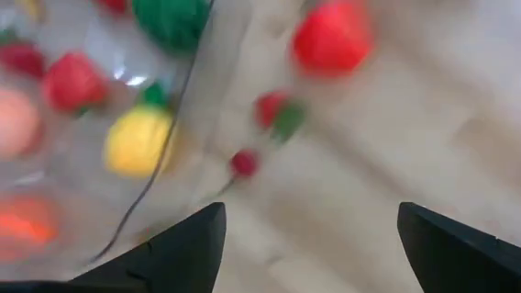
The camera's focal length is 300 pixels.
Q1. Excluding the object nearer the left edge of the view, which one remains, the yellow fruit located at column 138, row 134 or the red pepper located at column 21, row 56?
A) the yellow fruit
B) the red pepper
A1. A

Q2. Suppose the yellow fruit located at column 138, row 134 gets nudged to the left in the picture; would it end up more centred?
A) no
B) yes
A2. A

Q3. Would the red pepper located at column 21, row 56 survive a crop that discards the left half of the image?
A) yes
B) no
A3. B

